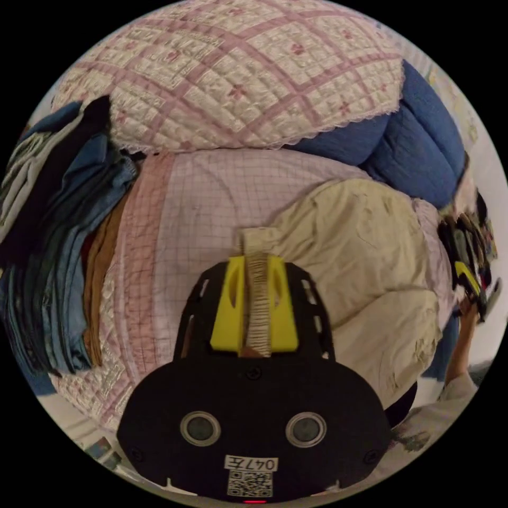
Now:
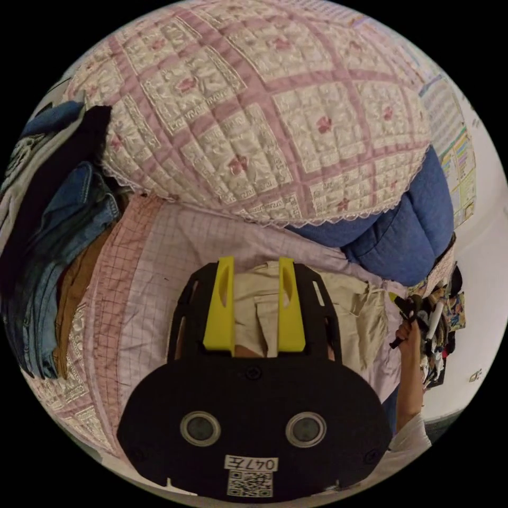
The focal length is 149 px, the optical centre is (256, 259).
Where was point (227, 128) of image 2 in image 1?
[219, 69]
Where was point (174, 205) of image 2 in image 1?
[187, 155]
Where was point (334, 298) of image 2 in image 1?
[371, 207]
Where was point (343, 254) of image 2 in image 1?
[364, 171]
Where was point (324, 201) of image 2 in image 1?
[325, 106]
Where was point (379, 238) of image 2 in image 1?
[395, 148]
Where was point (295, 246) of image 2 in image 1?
[315, 164]
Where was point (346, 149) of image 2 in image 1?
[325, 62]
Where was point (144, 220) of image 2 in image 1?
[163, 170]
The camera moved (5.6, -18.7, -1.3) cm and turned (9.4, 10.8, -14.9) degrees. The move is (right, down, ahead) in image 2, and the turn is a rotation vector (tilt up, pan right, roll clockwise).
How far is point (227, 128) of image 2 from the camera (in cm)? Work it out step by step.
Same point in image 1: (219, 69)
Lens distortion: too large to triangulate
Depth by eye ≈ 26.6 cm
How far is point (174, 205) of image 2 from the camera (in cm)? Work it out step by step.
Same point in image 1: (187, 155)
Lens distortion: too large to triangulate
Depth by eye ≈ 45.5 cm
